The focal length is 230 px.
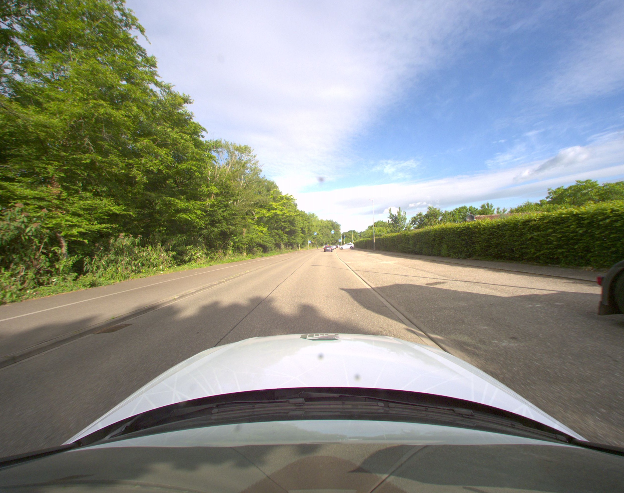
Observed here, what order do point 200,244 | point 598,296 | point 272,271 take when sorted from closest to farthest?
point 598,296 → point 272,271 → point 200,244

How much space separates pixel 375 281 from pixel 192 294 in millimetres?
7041

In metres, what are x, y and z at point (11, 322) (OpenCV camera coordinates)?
(-7.21, 1.81, 5.51)

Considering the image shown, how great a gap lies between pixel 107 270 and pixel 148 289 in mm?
3515

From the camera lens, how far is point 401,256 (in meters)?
21.6

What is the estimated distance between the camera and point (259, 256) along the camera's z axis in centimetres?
3284

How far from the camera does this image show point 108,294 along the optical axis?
8.69m

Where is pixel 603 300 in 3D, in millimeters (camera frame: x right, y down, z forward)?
(4597, 867, 3734)

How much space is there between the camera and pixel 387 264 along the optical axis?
15501mm

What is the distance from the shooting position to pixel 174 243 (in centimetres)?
1612

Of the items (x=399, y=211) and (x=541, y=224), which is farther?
(x=399, y=211)

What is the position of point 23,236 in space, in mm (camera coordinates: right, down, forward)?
(-9954, -295, 7933)

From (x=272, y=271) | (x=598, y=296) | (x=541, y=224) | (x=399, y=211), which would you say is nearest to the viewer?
(x=598, y=296)

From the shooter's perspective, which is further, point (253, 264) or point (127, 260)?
point (253, 264)

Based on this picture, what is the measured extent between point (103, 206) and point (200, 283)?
18.5ft

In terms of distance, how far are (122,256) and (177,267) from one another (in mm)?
3439

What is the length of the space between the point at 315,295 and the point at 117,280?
9922 mm

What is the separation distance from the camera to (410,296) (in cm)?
655

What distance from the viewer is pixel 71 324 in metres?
5.41

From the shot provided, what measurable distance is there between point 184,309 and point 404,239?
22648 millimetres

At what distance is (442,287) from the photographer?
23.7 feet

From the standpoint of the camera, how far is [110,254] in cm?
1187

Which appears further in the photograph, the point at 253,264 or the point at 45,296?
the point at 253,264
